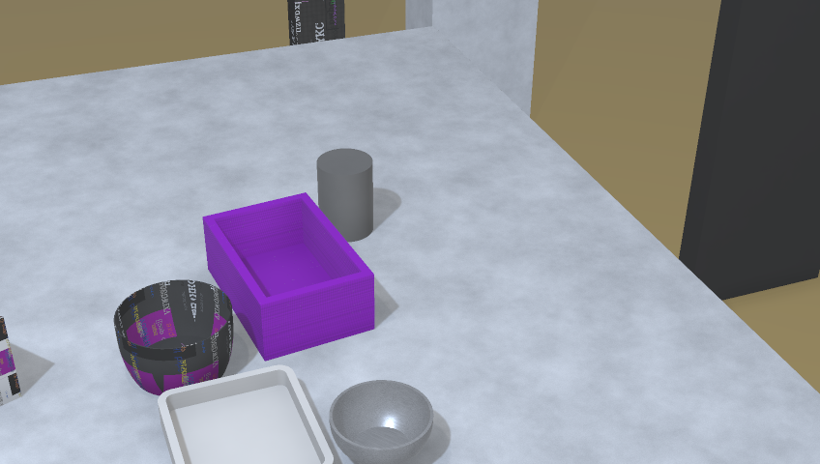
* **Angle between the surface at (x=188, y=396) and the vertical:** 0°
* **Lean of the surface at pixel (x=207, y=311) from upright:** 7°
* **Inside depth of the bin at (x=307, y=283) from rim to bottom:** 5.5 centimetres
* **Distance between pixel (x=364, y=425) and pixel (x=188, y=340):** 20.7 centimetres
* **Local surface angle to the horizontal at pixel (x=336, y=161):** 0°
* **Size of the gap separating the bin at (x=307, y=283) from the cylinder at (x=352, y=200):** 2.2 centimetres
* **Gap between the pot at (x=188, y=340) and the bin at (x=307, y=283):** 2.0 centimetres
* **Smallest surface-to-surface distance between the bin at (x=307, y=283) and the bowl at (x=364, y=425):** 11.0 centimetres
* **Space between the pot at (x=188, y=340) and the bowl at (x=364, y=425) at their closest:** 12.0 centimetres
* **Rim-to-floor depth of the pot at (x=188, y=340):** 5.8 centimetres
